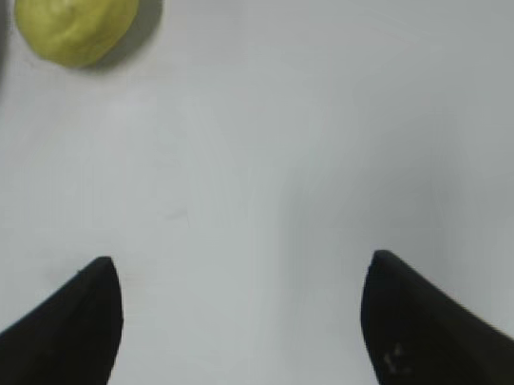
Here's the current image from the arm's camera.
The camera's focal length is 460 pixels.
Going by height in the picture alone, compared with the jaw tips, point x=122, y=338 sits lower.
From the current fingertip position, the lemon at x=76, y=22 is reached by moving 3.7 in to the left, 2.1 in up and 7.4 in forward.
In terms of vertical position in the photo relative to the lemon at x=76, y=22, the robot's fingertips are further down.
